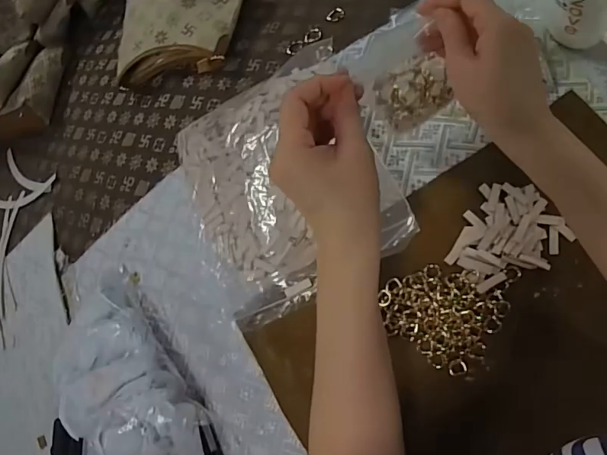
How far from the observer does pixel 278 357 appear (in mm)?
474

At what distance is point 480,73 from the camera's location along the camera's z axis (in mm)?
287

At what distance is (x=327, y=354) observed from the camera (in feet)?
1.157

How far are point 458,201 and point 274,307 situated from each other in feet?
0.727

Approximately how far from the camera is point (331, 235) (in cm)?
33.3

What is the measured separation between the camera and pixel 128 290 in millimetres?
575

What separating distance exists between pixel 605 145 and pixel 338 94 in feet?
0.975

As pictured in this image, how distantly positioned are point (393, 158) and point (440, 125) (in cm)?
6.5

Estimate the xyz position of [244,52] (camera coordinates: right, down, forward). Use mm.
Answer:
(-97, -248, 649)

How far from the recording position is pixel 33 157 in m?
0.771

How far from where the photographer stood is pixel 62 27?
0.822 metres

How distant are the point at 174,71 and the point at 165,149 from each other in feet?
0.453

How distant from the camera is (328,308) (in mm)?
348

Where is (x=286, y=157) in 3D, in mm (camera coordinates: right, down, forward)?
(-12, -47, 320)

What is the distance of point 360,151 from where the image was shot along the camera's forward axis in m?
0.328

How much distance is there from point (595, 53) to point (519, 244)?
0.887ft

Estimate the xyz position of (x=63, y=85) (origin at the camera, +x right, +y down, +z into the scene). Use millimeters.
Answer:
(-494, -262, 814)
